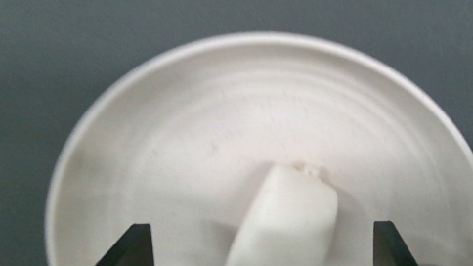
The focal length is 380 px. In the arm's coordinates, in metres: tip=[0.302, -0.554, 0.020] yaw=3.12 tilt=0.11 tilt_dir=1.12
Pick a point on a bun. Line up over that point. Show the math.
Bun: at (280, 240)
Where the gripper would land: (264, 247)
Error right in the image: about 0.007 m
Error up in the image: about 0.004 m
Image right, in the arm's axes = (cos(yaw), sin(yaw)) = (cos(3.12), sin(3.12)) = (-1.000, 0.022)
Image up, in the arm's axes = (-sin(yaw), cos(yaw)) = (-0.022, -1.000)
Move = error right * image right + error up * image up = 0.007 * (-1.000, 0.022) + 0.004 * (-0.022, -1.000) = (-0.007, -0.004) m
Target = tip + move = (0.302, -0.554) + (-0.007, -0.004) = (0.295, -0.558) m
Distance to move = sqrt((-0.007)^2 + (-0.004)^2) = 0.008 m
Lined up before the move (within 0.02 m)? 0.008 < 0.02, so yes
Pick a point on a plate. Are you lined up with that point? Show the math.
Plate: at (168, 120)
Where the gripper would land: (264, 247)
Error right in the image: about -0.047 m
Error up in the image: about 0.051 m
Image right, in the arm's axes = (cos(yaw), sin(yaw)) = (cos(3.12), sin(3.12)) = (-1.000, 0.022)
Image up, in the arm's axes = (-sin(yaw), cos(yaw)) = (-0.022, -1.000)
Move = error right * image right + error up * image up = -0.047 * (-1.000, 0.022) + 0.051 * (-0.022, -1.000) = (0.046, -0.052) m
Target = tip + move = (0.302, -0.554) + (0.046, -0.052) = (0.348, -0.606) m
Distance to move = sqrt(0.046^2 + (-0.052)^2) = 0.069 m
Lined up (within 0.02 m)? 0.069 >= 0.02, so no
